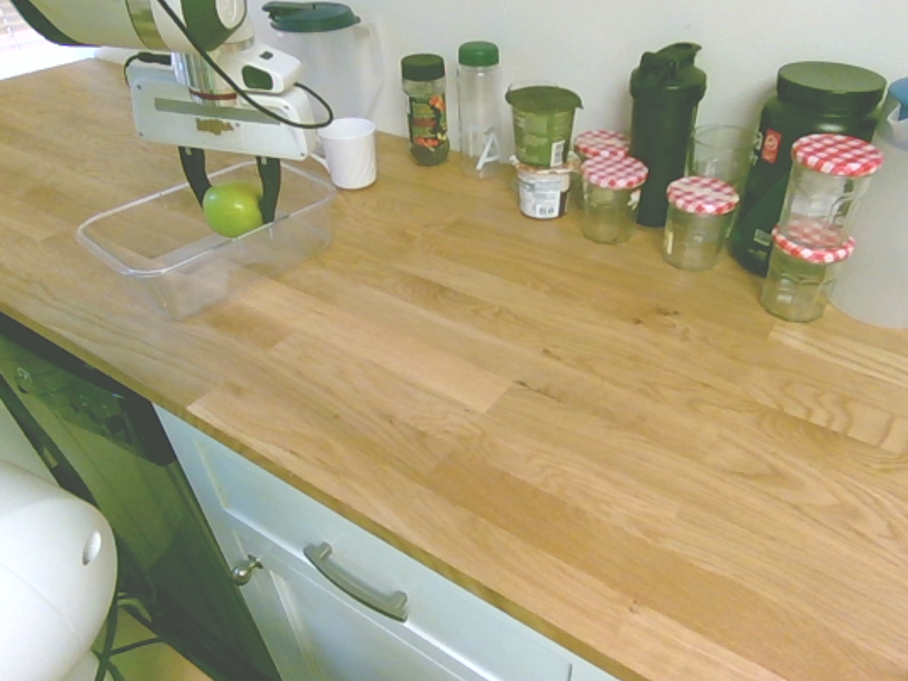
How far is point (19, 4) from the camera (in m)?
0.559
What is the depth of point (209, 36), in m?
0.599
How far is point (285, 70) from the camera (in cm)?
71.0
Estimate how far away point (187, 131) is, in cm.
75.3
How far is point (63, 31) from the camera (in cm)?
58.5
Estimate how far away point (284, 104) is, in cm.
71.7
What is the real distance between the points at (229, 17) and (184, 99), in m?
0.158
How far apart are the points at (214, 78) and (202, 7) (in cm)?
12.2
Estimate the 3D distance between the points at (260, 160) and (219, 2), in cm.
20.3
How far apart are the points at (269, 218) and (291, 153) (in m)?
0.098
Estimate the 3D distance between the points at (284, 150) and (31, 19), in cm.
24.8
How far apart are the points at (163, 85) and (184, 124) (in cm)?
4.4
